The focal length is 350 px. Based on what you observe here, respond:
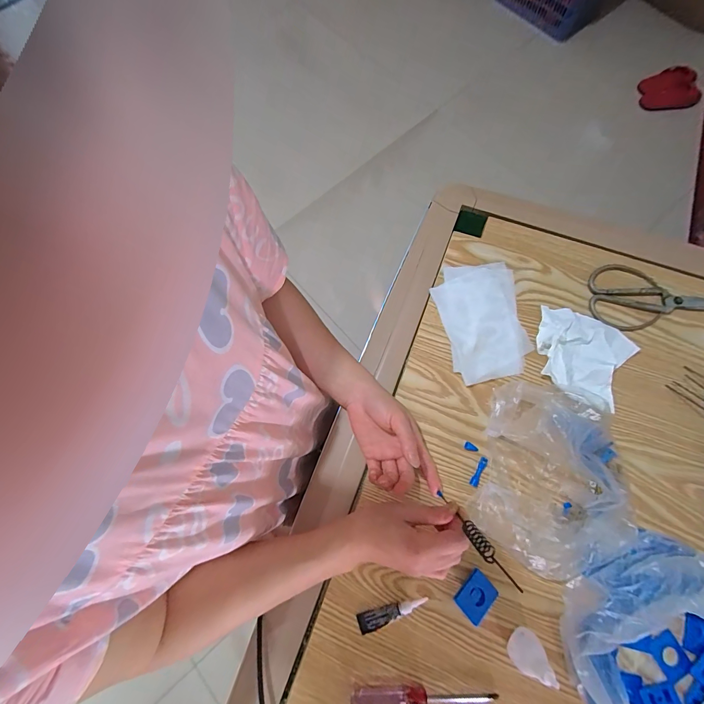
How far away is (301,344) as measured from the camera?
436 mm

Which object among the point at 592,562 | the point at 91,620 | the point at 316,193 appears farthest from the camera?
the point at 316,193

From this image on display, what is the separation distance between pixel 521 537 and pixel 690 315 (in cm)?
38.6

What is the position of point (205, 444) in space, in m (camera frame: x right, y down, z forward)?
(-0.117, 0.074, 0.282)

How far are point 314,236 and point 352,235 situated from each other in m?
0.19

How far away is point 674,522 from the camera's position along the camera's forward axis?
414mm

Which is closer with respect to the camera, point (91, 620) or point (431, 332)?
point (91, 620)

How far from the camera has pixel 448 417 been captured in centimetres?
45.4

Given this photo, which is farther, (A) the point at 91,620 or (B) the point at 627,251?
(B) the point at 627,251

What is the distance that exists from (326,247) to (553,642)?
1617 mm

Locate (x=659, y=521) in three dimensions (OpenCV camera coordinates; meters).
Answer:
(0.362, 0.200, 0.416)

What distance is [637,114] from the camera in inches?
66.53

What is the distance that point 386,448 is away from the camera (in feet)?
1.39

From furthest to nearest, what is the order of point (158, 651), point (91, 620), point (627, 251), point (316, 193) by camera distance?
point (316, 193)
point (627, 251)
point (158, 651)
point (91, 620)

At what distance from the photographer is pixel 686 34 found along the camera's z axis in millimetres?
1693

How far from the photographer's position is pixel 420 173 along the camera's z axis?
164.5 centimetres

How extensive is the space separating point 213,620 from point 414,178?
5.731ft

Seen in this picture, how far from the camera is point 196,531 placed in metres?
0.28

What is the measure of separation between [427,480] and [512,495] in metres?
0.10

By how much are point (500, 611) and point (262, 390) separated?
0.36 m

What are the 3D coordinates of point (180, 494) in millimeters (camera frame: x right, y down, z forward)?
(-127, 106, 263)

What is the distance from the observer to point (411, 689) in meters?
0.37

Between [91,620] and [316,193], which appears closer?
[91,620]
